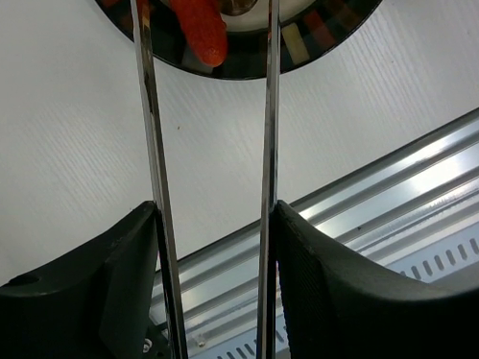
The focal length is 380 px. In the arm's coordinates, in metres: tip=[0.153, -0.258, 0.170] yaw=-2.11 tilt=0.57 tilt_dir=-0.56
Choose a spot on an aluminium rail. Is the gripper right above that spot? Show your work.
Aluminium rail: pixel (437, 190)
Spot straight below the gripper: (213, 126)
Error right in the image ≈ 0.191 m
Error up in the image ≈ -0.057 m
Image right, in the arm's axes = (cos(yaw), sin(yaw)) = (cos(-2.11), sin(-2.11)) = (-0.513, -0.858)
Image up, in the arm's axes = (-sin(yaw), cos(yaw)) = (0.858, -0.513)
Move = error right × image right + error up × image up = 0.191 × (-0.513, -0.858) + (-0.057) × (0.858, -0.513) = (-0.147, -0.135) m
New position = tip + move = (0.153, -0.258) + (-0.147, -0.135) = (0.006, -0.393) m
Length of the move = √((-0.147)² + (-0.135)²) = 0.200 m
Lined up (within 0.02 m)? 0.200 ≥ 0.02, so no
